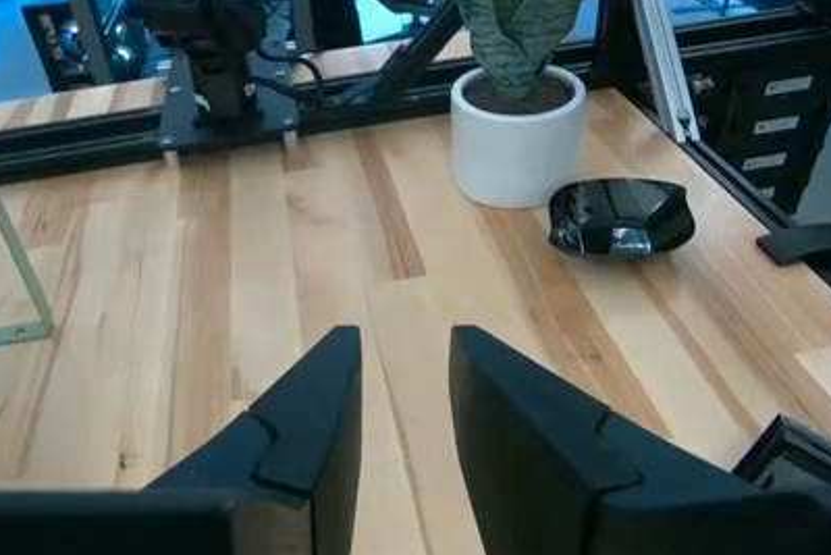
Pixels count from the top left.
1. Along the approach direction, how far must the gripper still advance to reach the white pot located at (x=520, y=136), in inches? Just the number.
14.2
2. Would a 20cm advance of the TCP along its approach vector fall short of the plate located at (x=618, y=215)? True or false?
True.
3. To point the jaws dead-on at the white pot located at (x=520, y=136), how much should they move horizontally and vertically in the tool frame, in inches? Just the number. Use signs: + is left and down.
(-4.2, 1.3)
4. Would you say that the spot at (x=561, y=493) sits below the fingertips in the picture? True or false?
True.
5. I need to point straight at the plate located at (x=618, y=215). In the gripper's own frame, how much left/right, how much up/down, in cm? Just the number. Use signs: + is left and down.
(-16.1, 7.3)
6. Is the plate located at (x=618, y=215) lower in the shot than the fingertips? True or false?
False.
